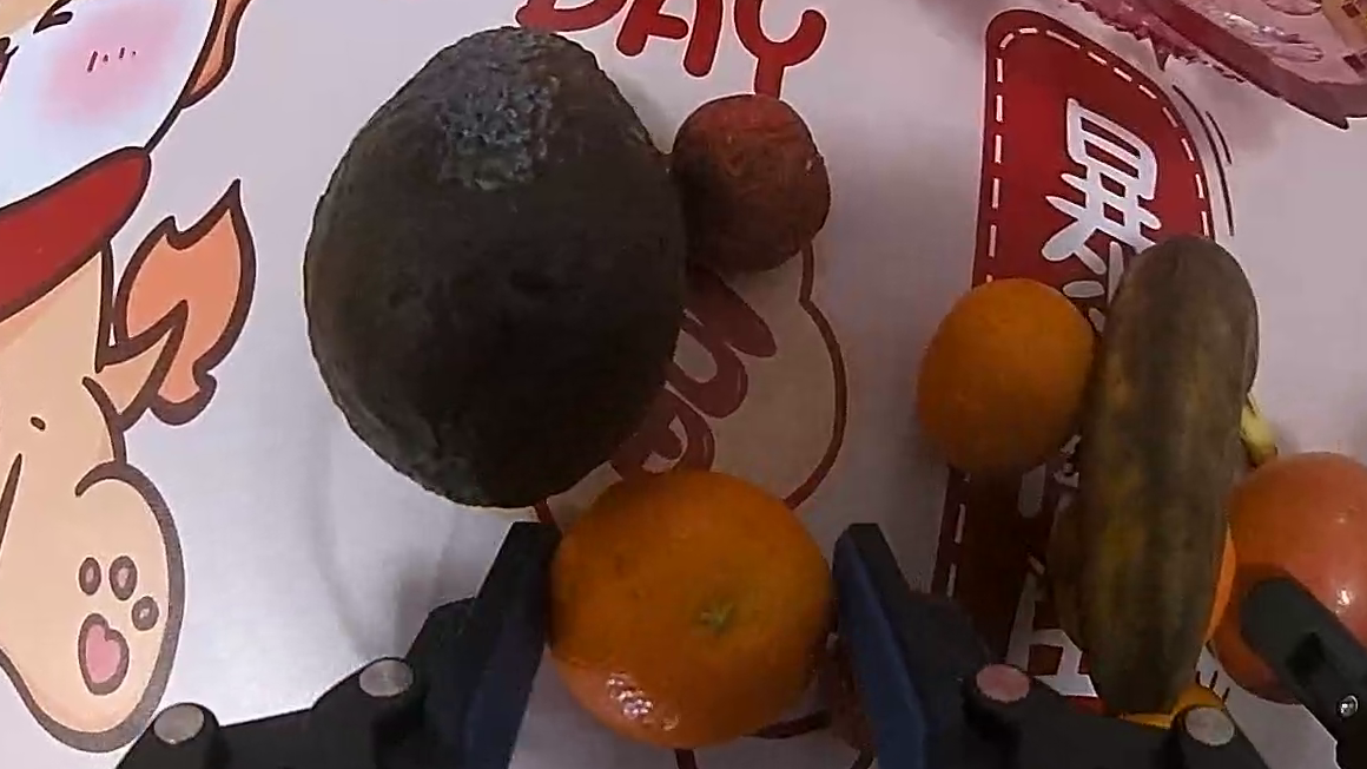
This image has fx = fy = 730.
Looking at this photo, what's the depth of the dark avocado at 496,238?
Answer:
8.5 centimetres
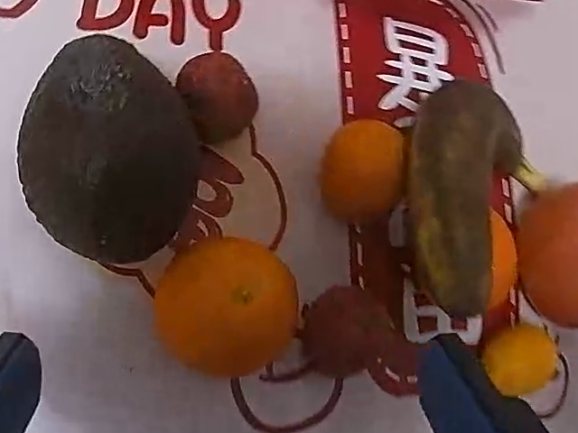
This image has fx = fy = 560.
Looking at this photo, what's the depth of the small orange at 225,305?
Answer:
16.2 centimetres
